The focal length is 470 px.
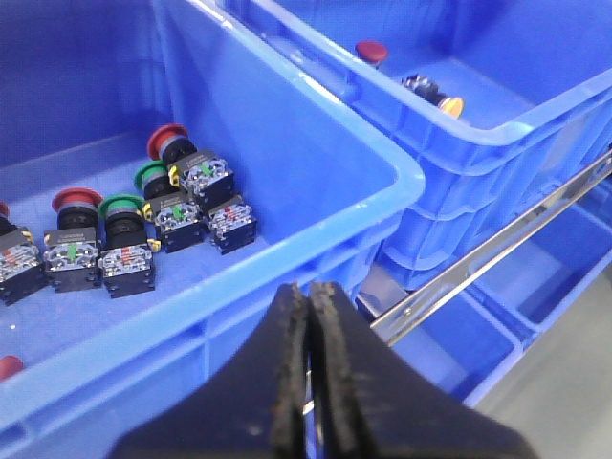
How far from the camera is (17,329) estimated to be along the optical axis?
1.095 ft

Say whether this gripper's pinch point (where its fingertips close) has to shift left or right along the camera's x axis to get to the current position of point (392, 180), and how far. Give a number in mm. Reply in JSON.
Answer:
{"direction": "right", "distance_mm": 48}

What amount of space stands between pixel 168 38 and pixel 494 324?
0.78 metres

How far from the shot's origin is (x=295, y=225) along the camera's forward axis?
366 millimetres

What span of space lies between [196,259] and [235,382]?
33.0 centimetres

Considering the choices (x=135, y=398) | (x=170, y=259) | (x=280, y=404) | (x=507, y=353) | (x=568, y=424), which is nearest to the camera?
(x=280, y=404)

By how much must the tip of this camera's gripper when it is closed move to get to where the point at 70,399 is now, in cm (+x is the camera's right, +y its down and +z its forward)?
(-8.4, 3.4, 5.3)

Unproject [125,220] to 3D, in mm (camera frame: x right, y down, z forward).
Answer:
(-144, 8, 378)

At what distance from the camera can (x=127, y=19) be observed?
41.7 centimetres

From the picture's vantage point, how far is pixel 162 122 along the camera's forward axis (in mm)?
498

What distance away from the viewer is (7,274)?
0.33m

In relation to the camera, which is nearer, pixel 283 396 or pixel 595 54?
pixel 283 396

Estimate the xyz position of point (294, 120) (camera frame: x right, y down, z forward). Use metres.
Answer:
(-0.008, -0.060, 0.319)

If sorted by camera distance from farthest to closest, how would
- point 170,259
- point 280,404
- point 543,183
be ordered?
point 543,183 → point 170,259 → point 280,404

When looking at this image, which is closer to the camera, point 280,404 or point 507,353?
point 280,404

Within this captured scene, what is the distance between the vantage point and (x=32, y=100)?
0.40m

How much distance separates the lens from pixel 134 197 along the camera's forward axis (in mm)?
389

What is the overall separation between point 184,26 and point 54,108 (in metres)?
0.14

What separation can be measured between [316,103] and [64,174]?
271 millimetres

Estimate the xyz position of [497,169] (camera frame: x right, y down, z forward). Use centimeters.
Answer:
(13.3, -2.8, 32.9)

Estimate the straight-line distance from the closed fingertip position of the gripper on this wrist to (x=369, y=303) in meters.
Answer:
0.26

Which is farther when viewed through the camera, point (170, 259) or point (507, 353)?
point (507, 353)

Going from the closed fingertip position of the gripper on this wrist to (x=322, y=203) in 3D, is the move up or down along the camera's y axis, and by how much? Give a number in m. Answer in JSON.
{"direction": "up", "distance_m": 0.038}

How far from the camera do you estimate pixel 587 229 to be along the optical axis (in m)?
1.16

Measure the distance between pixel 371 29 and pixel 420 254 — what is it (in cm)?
32.7

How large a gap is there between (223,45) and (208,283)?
0.737ft

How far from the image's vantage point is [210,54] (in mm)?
371
